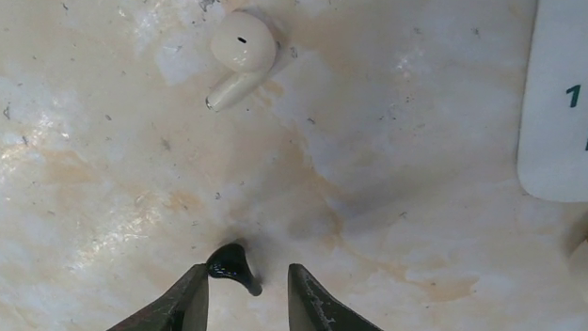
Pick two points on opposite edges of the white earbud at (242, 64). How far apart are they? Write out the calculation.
Actual size ≈ 2.5 cm
Endpoints: (241, 98), (246, 12)
Size in the image = √((246 - 241)² + (98 - 12)²) = 86 px
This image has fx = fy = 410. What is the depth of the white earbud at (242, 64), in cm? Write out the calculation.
Distance = focal length × actual size / size in the image = 410 × 2.5 / 86 = 11.9 cm
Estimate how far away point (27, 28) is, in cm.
12.9
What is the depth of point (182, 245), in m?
0.176
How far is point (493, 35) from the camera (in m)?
0.108
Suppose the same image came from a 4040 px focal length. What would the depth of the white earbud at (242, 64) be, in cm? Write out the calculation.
Distance = focal length × actual size / size in the image = 4040 × 2.5 / 86 = 117.4 cm
